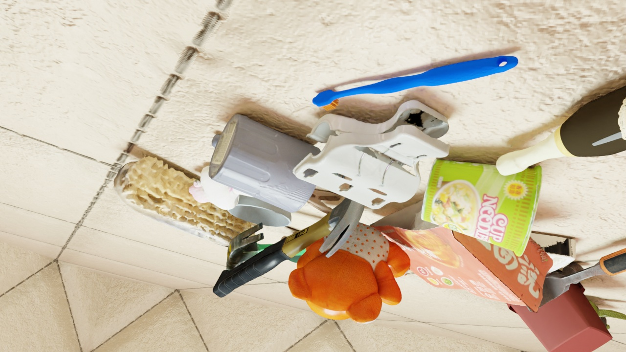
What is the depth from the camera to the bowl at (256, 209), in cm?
73.7
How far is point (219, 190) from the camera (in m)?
0.652
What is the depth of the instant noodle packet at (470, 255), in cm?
64.1
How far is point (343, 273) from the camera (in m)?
0.586
